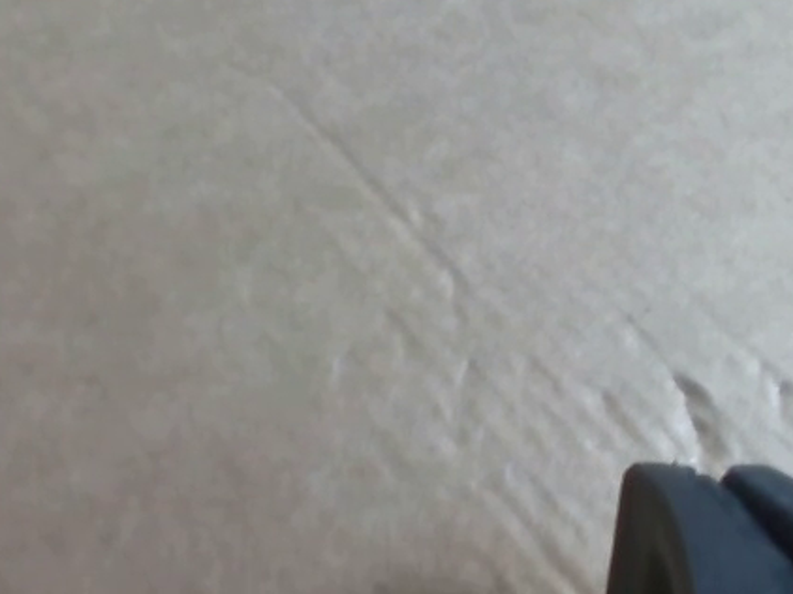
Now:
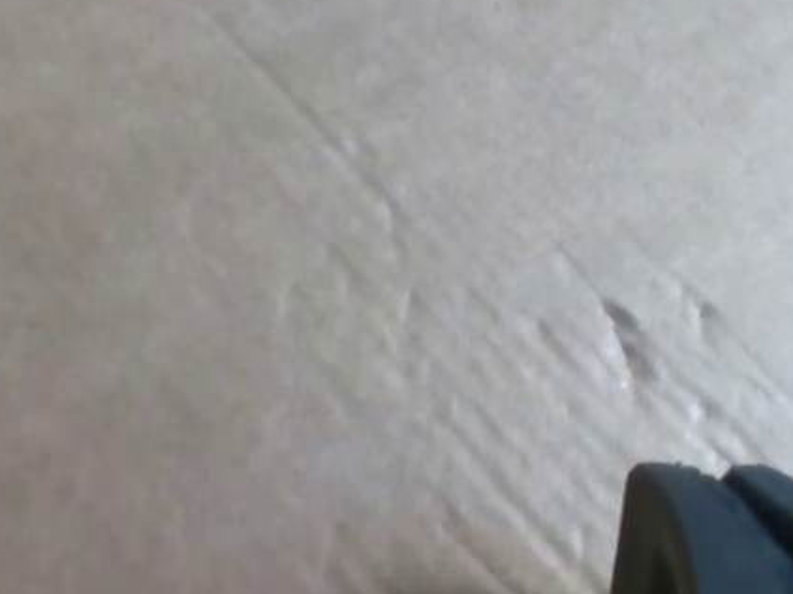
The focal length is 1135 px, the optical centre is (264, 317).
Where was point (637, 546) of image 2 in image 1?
on the gripper
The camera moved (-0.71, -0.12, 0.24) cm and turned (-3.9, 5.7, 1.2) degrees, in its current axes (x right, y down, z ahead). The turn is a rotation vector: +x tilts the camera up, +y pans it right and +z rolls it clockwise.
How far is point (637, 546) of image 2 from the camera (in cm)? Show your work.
Match in image 1: it moves with the camera, so can't triangulate
Depth ≈ 11.0 cm
